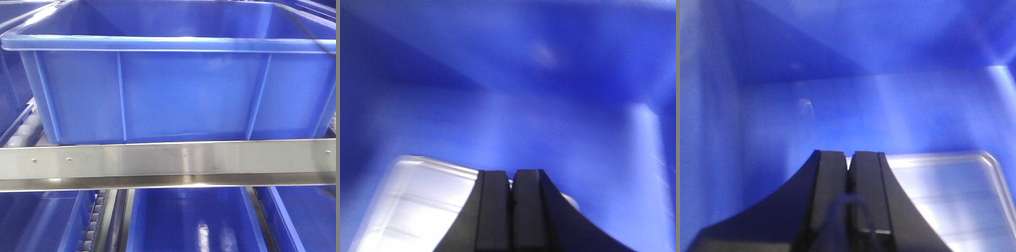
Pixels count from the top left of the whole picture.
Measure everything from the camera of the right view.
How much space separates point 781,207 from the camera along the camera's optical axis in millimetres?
73

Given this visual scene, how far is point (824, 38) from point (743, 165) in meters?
0.167

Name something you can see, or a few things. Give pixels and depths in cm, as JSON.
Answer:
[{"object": "silver tray", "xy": [963, 198], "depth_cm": 33.2}]

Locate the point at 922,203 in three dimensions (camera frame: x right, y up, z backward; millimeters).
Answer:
(82, -85, -322)

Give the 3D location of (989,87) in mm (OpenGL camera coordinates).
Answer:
(203, 56, -412)

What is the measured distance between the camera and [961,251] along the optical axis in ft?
0.998

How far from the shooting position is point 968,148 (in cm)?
36.6

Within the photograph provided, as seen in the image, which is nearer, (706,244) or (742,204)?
(706,244)

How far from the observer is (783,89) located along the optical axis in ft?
1.193

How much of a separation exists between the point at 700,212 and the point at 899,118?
0.272m

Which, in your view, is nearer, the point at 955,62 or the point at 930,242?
the point at 930,242

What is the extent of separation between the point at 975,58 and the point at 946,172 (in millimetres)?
177

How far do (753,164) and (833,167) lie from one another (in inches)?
9.42

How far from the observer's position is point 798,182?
89 millimetres

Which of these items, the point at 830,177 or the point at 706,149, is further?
the point at 706,149

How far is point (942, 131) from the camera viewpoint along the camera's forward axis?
1.219 feet

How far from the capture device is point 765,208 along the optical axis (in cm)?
7.2

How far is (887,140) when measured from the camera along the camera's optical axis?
0.353 meters
